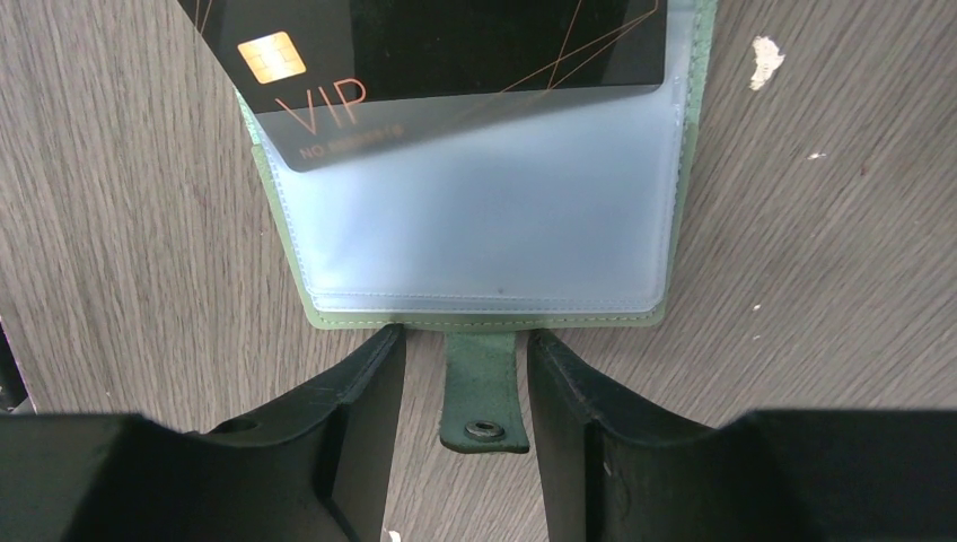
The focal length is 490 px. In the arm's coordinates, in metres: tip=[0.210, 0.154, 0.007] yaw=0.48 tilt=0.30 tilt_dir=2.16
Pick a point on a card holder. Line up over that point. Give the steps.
Card holder: pixel (598, 323)
Going straight down, the gripper lands at: (462, 336)
Gap right in the image ≈ 0.038 m
Gap up in the image ≈ 0.012 m
Image right, in the arm's axes = (cos(yaw), sin(yaw)) = (cos(0.48), sin(0.48)) = (0.887, 0.462)
Image up, in the arm's axes = (-sin(yaw), cos(yaw)) = (-0.462, 0.887)
Move = gap right × image right + gap up × image up = 0.038 × (0.887, 0.462) + 0.012 × (-0.462, 0.887) = (0.028, 0.028) m
New position = tip + move = (0.210, 0.154) + (0.028, 0.028) = (0.238, 0.182) m
Length of the move = √(0.028² + 0.028²) = 0.040 m
Lined up already (within 0.02 m)? 0.040 ≥ 0.02, so no
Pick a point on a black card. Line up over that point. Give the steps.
Black card: pixel (451, 46)
Going straight down, the gripper lands at: (462, 336)
Gap right in the image ≈ -0.001 m
Gap up in the image ≈ 0.082 m
Image right, in the arm's axes = (cos(yaw), sin(yaw)) = (cos(0.48), sin(0.48)) = (0.887, 0.462)
Image up, in the arm's axes = (-sin(yaw), cos(yaw)) = (-0.462, 0.887)
Move = gap right × image right + gap up × image up = -0.001 × (0.887, 0.462) + 0.082 × (-0.462, 0.887) = (-0.039, 0.072) m
New position = tip + move = (0.210, 0.154) + (-0.039, 0.072) = (0.171, 0.226) m
Length of the move = √((-0.039)² + 0.072²) = 0.082 m
Lined up already (within 0.02 m)? 0.082 ≥ 0.02, so no
